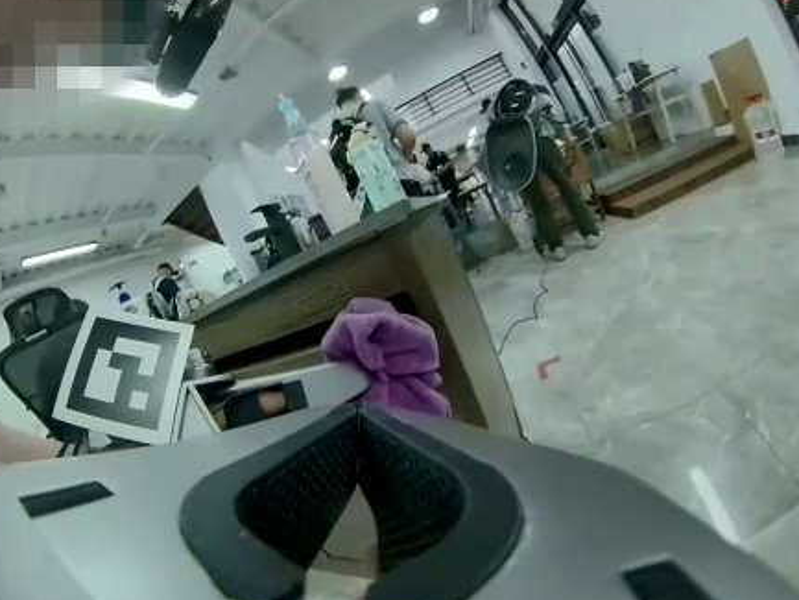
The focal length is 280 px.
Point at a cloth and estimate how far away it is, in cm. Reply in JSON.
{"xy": [388, 342], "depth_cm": 18.5}
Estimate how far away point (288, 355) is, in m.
0.29
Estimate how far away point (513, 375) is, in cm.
98.3
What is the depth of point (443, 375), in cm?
23.0
